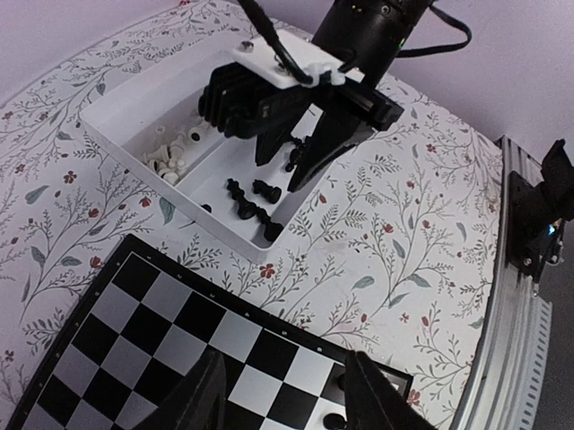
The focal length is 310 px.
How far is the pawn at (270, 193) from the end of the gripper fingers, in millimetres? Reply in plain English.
I'd put it at 221 mm.
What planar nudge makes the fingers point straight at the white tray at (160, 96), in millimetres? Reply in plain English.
It needs 163 mm left and 68 mm up.
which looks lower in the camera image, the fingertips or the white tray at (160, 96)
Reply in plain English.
In the camera image, the fingertips appear lower than the white tray at (160, 96).
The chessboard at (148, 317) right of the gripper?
no
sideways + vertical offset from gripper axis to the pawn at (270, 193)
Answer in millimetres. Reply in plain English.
The alignment correction needed for the pawn at (270, 193) in the end effector's frame is 15 mm left and 27 mm down.
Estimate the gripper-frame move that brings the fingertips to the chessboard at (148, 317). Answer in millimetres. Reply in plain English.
Move the gripper 107 mm left, 80 mm down and 93 mm forward.
